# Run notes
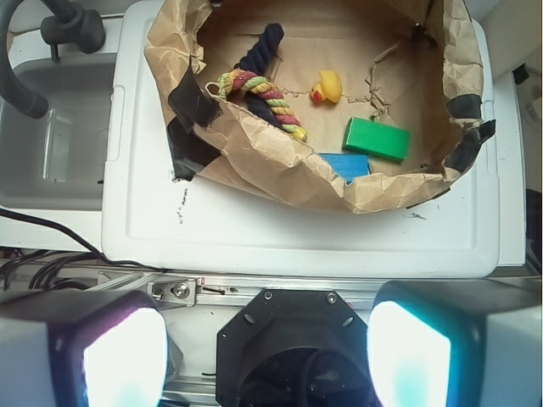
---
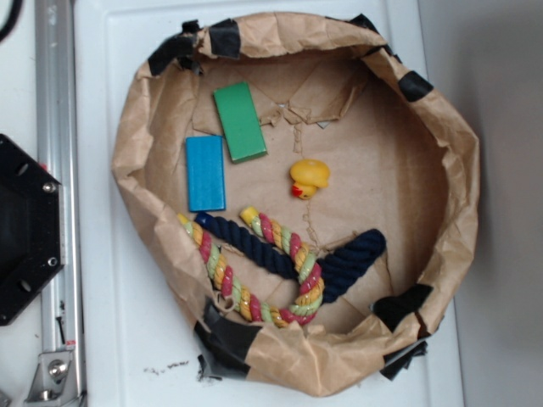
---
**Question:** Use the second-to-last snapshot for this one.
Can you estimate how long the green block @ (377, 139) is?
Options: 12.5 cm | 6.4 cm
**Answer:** 6.4 cm

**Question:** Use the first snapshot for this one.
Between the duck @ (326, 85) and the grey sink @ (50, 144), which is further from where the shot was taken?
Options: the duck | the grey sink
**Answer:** the grey sink

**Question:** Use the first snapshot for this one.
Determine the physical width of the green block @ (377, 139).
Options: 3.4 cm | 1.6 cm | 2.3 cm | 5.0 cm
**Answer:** 3.4 cm

